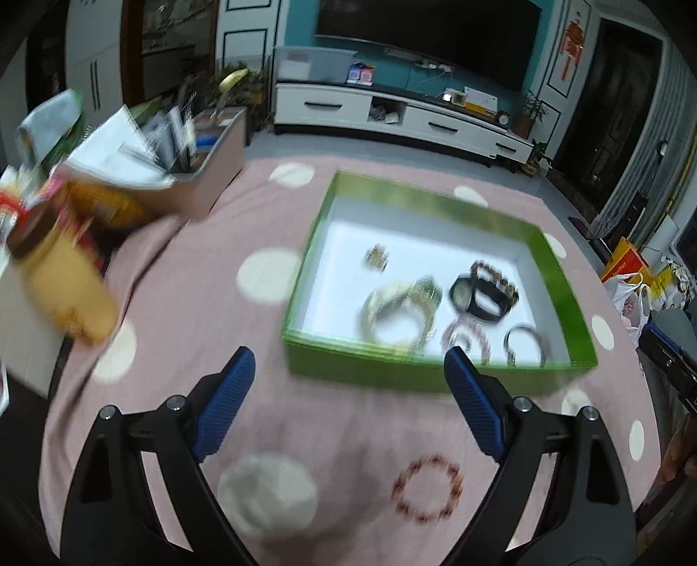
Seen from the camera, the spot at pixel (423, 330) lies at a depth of 243 millimetres.
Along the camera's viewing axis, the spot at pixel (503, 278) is 304 millimetres out.
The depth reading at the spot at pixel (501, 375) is 160 millimetres.
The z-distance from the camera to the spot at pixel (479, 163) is 1859 millimetres.
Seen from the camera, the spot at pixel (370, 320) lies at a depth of 216 millimetres.
